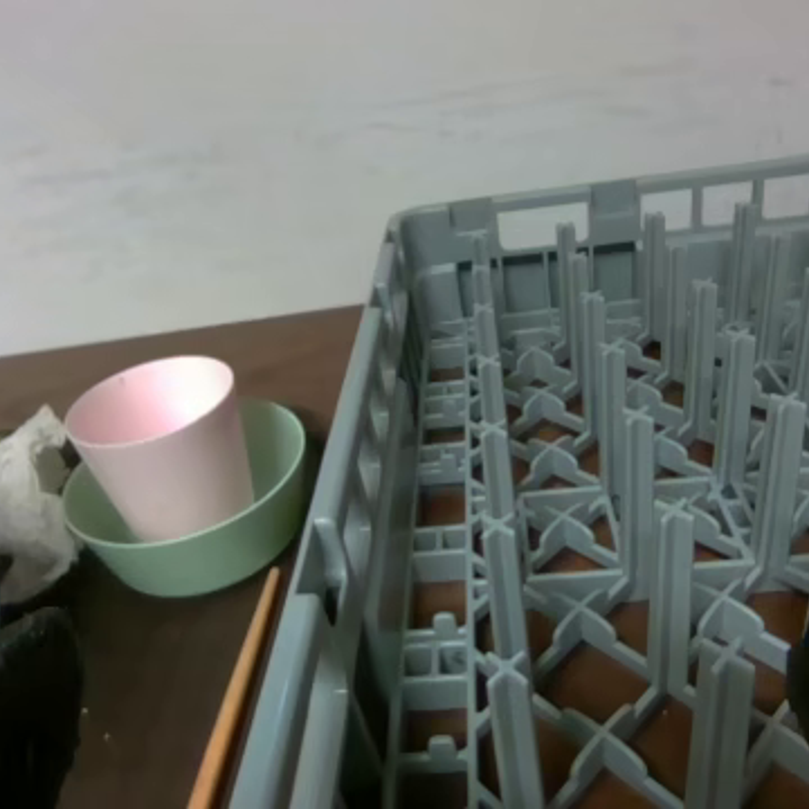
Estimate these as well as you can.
Is the robot's tool lined up with the pink cup, allowing 50 mm of error?
Nope.
How much does the wrist need to advance for the fingertips to be even with the pink cup?
197 mm.
Looking at the gripper, is the green bowl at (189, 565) off to its left or its right?
Left.
Along the approach direction, how far must the gripper still advance to reach the green bowl?
186 mm.
